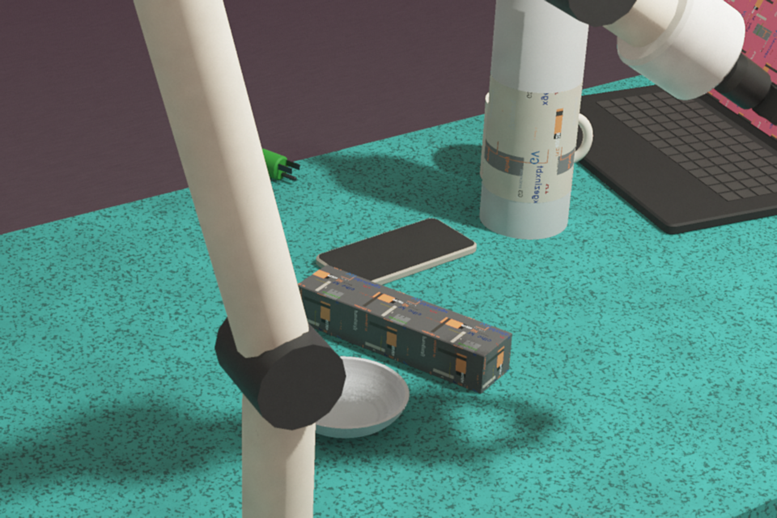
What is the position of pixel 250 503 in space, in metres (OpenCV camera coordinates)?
(-0.092, 0.163, 1.143)

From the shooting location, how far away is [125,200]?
3284 mm

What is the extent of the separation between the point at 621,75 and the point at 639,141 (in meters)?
2.13

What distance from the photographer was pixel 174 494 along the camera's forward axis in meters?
1.28

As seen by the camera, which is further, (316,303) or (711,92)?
(711,92)

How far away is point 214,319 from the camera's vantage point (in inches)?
59.40

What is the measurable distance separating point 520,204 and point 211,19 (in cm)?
74.3

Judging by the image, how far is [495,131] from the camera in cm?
163.3

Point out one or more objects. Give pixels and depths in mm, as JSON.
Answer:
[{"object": "box", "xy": [406, 329], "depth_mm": 1439}, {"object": "laptop", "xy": [689, 144], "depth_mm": 1848}]

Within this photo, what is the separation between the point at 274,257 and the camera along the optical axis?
104.0cm

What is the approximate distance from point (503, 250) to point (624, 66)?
2430 millimetres

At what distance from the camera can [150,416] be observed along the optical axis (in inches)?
54.01

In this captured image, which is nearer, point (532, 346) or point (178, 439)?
point (178, 439)

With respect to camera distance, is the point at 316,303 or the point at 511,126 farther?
the point at 511,126

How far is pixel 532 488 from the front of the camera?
130.9 centimetres

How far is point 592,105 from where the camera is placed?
1.93 meters

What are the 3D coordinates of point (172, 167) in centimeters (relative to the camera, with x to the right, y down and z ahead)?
(-43.2, -18.4, 342.1)

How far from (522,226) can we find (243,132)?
0.70 metres
